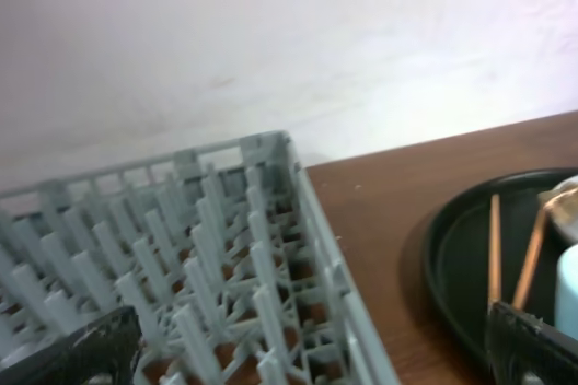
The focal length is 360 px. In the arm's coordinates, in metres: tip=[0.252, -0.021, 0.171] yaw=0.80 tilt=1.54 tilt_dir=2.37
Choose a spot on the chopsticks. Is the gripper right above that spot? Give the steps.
Chopsticks: at (494, 246)
Going straight down, the gripper lands: below the picture
Gap right in the picture ≈ 0.163 m
Gap up in the picture ≈ 0.234 m
Picture right, in the arm's axes = (cos(yaw), sin(yaw)) = (cos(0.80), sin(0.80)) = (0.697, 0.717)
Picture up, in the arm's axes = (-sin(yaw), cos(yaw)) = (-0.717, 0.697)
Move = gap right × picture right + gap up × picture up = 0.163 × (0.697, 0.717) + 0.234 × (-0.717, 0.697) = (-0.054, 0.280) m
New position = tip + move = (0.252, -0.021) + (-0.054, 0.280) = (0.198, 0.259) m
Distance to move = √((-0.054)² + 0.280²) = 0.285 m
Lined up (within 0.02 m)? 0.285 ≥ 0.02, so no
